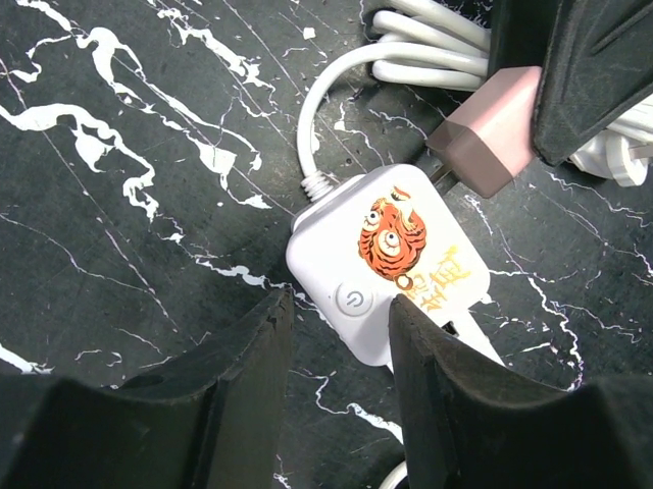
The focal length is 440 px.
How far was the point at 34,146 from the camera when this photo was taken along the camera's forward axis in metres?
0.222

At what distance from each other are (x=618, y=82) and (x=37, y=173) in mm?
254

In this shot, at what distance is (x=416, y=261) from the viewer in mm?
148

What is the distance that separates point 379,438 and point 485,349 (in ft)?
0.266

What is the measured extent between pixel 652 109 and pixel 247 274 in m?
0.220

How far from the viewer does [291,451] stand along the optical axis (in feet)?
0.811

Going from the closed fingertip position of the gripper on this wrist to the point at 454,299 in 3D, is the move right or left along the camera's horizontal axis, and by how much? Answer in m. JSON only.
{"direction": "right", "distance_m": 0.040}

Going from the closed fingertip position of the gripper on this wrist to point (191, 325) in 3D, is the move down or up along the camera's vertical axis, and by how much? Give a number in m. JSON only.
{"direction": "down", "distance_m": 0.024}

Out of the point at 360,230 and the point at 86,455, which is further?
the point at 360,230

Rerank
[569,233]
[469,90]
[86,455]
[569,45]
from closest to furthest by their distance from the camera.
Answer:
[86,455] < [569,45] < [469,90] < [569,233]

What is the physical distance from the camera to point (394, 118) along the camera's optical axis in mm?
234

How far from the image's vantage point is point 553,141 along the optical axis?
5.81 inches

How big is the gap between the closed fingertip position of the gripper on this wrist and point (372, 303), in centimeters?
1.2

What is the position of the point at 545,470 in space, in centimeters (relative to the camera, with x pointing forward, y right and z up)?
(4.0, 2.1, -2.1)

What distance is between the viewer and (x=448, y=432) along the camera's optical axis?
0.065 m

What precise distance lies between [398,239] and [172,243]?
0.133m

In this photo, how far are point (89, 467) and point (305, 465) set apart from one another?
23.4 cm

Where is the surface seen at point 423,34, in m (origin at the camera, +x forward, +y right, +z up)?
(0.201, 0.045, 0.097)

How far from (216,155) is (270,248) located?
55 mm

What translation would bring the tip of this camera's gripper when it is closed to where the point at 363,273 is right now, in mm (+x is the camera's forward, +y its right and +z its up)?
(-1, 8, 9)

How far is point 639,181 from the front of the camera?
0.731 ft

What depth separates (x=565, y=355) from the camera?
25.6cm

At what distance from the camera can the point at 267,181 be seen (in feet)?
0.762

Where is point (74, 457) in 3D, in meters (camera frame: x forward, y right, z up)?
(0.037, -0.021, -0.018)

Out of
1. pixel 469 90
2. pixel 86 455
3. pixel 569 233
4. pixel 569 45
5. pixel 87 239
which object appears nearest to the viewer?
pixel 86 455

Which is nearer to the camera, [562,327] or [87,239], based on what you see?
[87,239]

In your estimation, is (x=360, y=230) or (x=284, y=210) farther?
(x=284, y=210)
